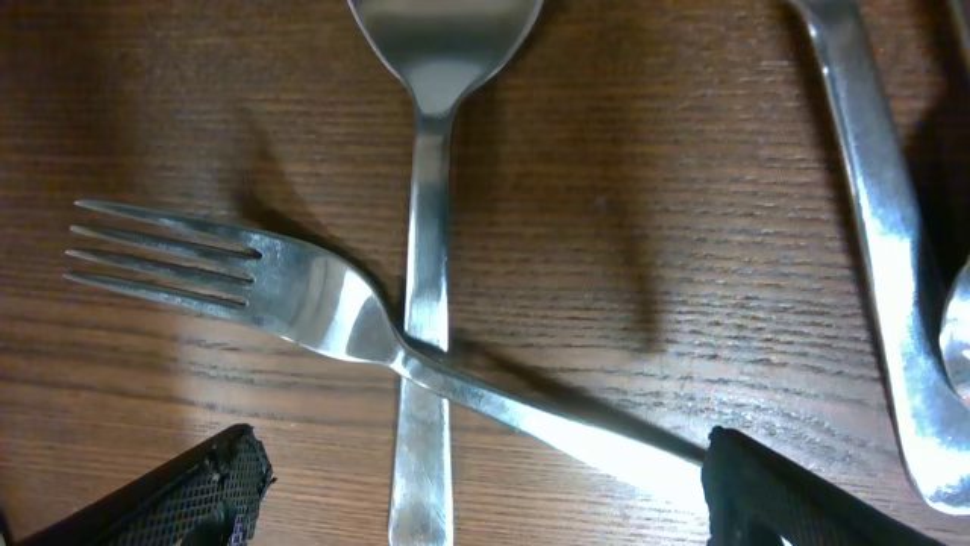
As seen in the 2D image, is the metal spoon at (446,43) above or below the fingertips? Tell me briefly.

The metal spoon at (446,43) appears above the fingertips in the 2D image.

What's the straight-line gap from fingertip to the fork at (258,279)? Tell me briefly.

roughly 7 centimeters

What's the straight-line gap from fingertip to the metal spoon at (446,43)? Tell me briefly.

roughly 8 centimeters

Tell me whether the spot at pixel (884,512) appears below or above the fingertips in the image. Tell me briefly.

In the image, the spot at pixel (884,512) is below the fingertips.

